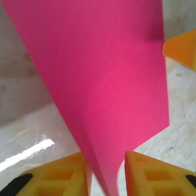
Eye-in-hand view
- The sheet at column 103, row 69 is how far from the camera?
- It's 14.4 centimeters away.
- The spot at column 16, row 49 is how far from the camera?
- It's 10.7 centimeters away.
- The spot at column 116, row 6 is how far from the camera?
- It's 13.7 centimeters away.
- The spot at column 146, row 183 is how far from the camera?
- It's 5.7 centimeters away.
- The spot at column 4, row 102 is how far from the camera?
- It's 11.0 centimeters away.
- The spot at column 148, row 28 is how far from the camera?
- It's 16.2 centimeters away.
